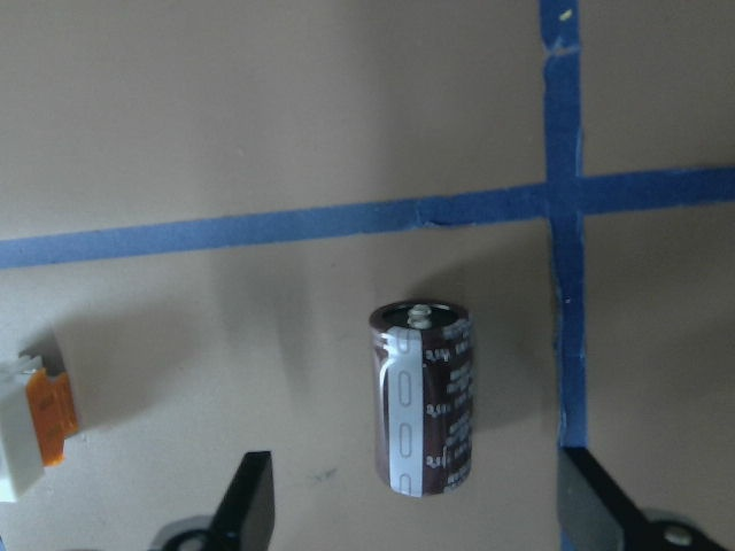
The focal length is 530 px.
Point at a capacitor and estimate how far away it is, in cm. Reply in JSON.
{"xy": [422, 338], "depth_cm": 14.1}
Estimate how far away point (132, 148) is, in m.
0.168
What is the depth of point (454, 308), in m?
0.160
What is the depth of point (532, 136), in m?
0.150
